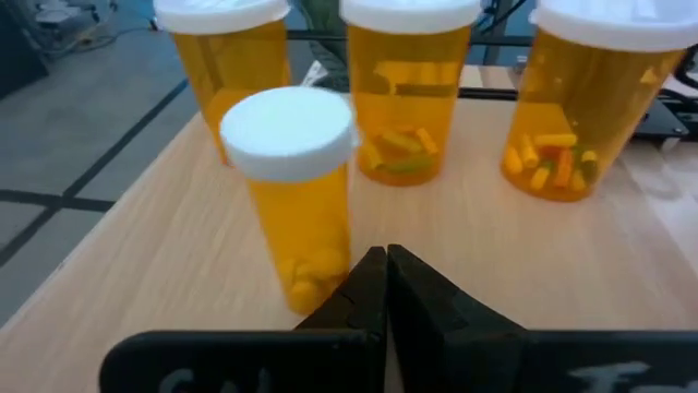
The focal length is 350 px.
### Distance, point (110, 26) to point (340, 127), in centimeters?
394.4

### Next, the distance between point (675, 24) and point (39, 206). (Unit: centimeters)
209.7

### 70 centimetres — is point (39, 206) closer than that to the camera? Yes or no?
No.

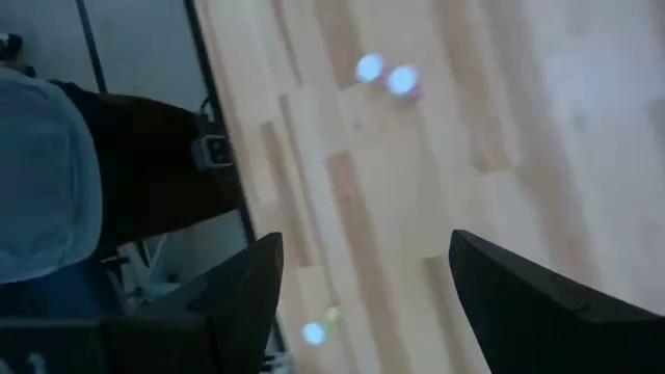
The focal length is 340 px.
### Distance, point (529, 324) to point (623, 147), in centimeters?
33.8

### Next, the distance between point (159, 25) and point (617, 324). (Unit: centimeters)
207.4

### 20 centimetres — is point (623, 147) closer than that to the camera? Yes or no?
No.

